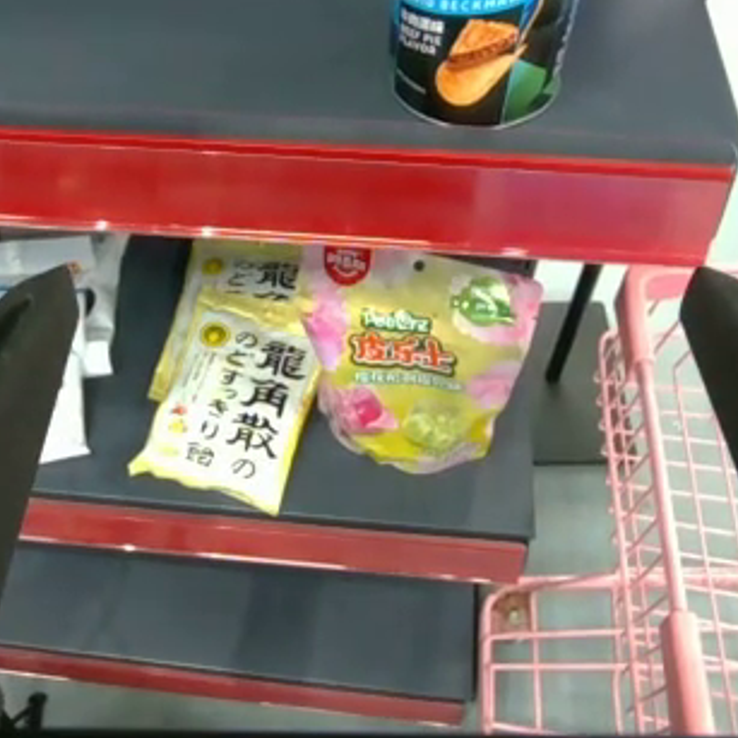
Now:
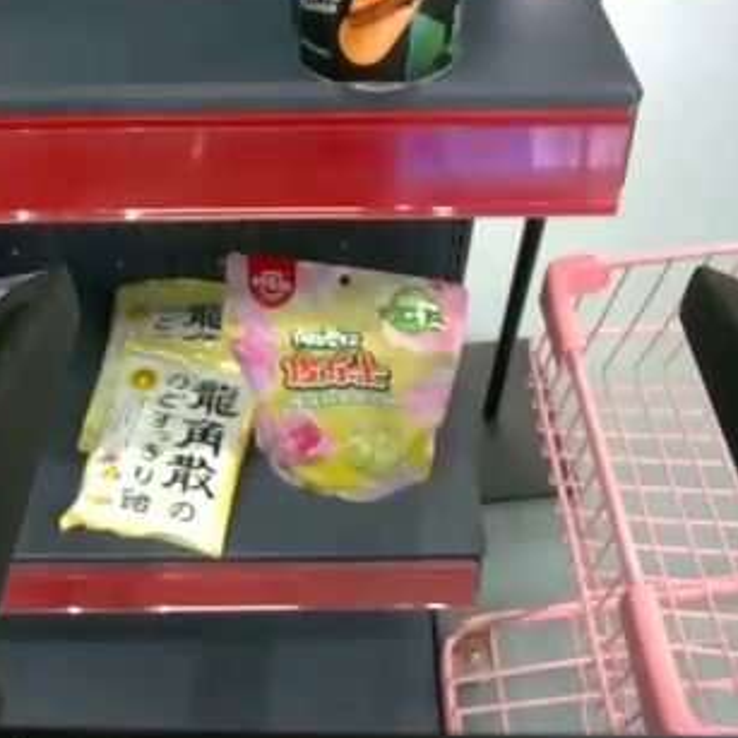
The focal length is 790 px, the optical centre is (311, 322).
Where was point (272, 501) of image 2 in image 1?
[332, 462]
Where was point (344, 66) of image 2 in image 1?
[439, 103]
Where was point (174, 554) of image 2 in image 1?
[232, 507]
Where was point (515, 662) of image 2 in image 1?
[552, 625]
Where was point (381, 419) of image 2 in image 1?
[443, 401]
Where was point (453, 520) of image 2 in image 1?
[505, 501]
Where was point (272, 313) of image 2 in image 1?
[345, 291]
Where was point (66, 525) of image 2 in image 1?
[133, 470]
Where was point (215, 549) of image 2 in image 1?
[272, 505]
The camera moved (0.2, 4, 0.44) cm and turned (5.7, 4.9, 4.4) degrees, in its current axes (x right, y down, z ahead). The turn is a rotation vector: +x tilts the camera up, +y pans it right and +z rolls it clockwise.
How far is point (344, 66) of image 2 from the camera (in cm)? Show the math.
Same point in image 1: (439, 103)
Lens distortion: small
Without the rotation = (439, 103) rotated by (-5.7, -4.9, -4.4) degrees = (355, 181)
Shift in y = 181 - 66 = 115 px
Pixels from centre = 181 - 322 = -141 px
Depth = (focal length * move down - pixels from centre * move ahead) / shift = (790 * 4 - (-141) * 0.44) / 115 = (3160 - (-62.04)) / 115 = 3222.04 / 115 = 28.0 cm
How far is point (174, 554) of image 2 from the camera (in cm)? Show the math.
Same point in image 1: (232, 507)
Lens distortion: small
Without the rotation = (232, 507) rotated by (-5.7, -4.9, -4.4) degrees = (178, 603)
Shift in y = 603 - 554 = 49 px
Pixels from centre = 603 - 322 = 281 px
Depth = (focal length * move down - pixels from centre * move ahead) / shift = (790 * 4 - 281 * 0.44) / 49 = (3160 - 123.64) / 49 = 3036.36 / 49 = 62.0 cm
